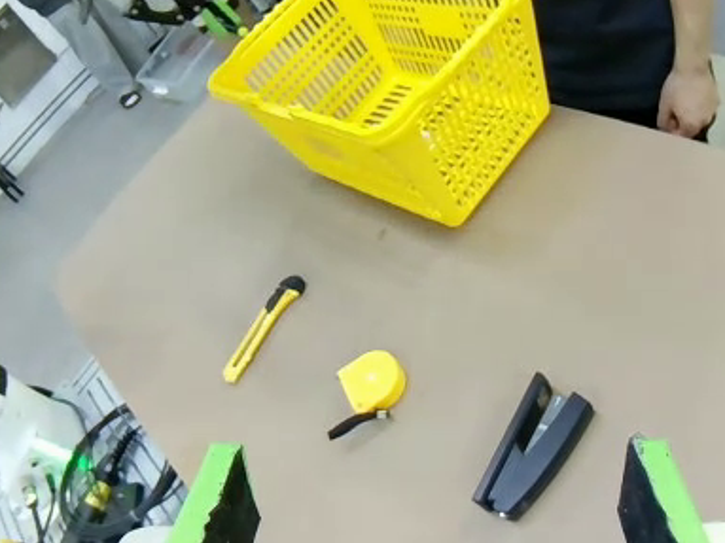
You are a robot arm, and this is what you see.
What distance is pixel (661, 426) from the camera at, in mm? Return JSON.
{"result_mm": 501}
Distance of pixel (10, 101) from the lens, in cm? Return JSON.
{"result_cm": 400.7}
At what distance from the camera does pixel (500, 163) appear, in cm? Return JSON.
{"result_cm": 71.7}
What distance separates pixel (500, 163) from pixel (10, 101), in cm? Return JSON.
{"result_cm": 422.5}
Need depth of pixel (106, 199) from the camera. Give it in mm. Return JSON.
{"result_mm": 3195}
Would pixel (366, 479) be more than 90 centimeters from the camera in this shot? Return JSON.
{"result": false}
